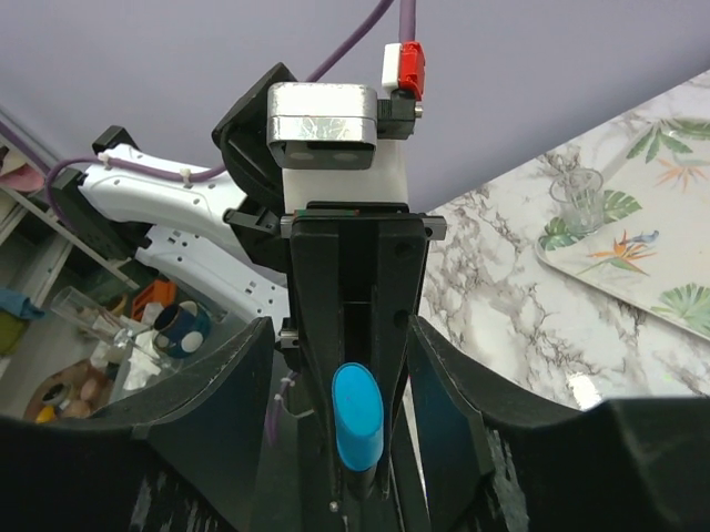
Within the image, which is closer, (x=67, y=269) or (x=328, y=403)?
(x=328, y=403)

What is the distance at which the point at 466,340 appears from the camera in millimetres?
583

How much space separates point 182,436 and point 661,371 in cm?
51.4

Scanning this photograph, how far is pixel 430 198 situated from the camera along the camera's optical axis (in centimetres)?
81.1

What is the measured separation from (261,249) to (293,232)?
15.0 centimetres

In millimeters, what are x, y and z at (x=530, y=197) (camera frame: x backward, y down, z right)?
(-687, -112, 273)

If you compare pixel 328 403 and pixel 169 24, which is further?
pixel 169 24

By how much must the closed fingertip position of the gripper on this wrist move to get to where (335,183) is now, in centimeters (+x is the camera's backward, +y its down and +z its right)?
(-5.4, -5.9, -0.4)

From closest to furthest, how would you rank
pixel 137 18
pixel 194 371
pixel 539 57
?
pixel 194 371 → pixel 137 18 → pixel 539 57

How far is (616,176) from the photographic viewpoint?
2.051 ft

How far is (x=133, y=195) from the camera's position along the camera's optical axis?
0.383 metres

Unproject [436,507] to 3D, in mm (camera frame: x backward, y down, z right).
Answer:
(-93, 51, 17)

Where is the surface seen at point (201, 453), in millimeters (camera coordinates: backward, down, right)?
(-78, 33, -28)

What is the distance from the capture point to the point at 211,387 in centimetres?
8.6

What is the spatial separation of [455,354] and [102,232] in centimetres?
44.1

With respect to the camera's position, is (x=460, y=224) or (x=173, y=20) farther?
(x=460, y=224)

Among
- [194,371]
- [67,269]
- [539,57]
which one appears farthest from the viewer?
[67,269]

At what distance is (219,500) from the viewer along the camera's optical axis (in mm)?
87

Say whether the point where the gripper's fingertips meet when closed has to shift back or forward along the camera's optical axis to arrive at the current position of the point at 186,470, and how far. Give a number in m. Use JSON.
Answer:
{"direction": "back", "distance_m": 0.078}

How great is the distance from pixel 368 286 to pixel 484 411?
5.87 inches

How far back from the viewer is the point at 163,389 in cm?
8.5

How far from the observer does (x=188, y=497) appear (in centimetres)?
7.2

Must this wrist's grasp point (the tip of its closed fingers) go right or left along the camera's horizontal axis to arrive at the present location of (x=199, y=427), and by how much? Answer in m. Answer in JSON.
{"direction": "left", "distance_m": 0.022}

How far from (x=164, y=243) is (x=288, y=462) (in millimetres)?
337

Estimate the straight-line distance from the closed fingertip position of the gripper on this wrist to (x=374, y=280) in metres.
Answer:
0.066

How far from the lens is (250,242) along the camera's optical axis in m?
0.337

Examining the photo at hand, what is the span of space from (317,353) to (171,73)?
57.3cm
